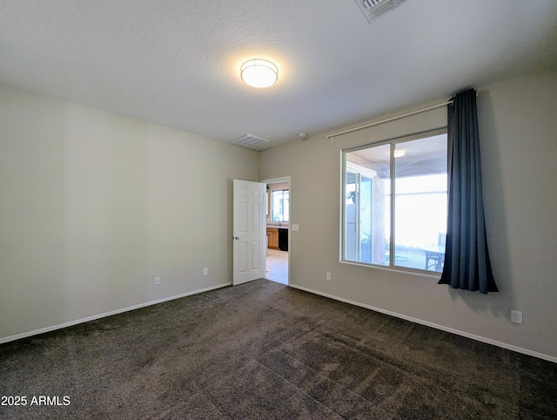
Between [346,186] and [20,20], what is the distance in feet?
12.5

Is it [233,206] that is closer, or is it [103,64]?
[103,64]

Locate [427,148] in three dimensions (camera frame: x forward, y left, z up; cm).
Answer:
(305, -197, 81)

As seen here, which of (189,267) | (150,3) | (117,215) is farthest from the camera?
(189,267)

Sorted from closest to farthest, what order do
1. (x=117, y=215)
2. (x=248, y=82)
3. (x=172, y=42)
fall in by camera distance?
(x=172, y=42) < (x=248, y=82) < (x=117, y=215)

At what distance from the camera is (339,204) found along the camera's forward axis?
12.3 feet

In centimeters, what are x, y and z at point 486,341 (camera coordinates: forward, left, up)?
(247, -223, -140)

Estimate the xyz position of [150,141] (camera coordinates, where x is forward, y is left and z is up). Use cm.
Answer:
(356, 196, 105)

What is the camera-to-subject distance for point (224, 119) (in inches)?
136

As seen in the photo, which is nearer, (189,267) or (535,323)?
(535,323)

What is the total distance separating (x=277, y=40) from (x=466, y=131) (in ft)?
7.38

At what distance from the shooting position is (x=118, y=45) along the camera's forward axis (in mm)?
1937

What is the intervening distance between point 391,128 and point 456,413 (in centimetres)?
303

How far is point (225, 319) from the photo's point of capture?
9.94 feet

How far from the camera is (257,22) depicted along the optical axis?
171 centimetres

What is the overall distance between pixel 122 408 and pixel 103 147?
2.97 metres

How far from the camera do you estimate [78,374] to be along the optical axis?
1980 mm

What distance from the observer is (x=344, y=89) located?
2.60 metres

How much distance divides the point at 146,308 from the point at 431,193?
4253 millimetres

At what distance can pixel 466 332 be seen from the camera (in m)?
2.60

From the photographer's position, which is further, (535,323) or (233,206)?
(233,206)

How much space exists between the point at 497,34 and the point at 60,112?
448 centimetres

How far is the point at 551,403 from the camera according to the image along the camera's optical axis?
1675 mm
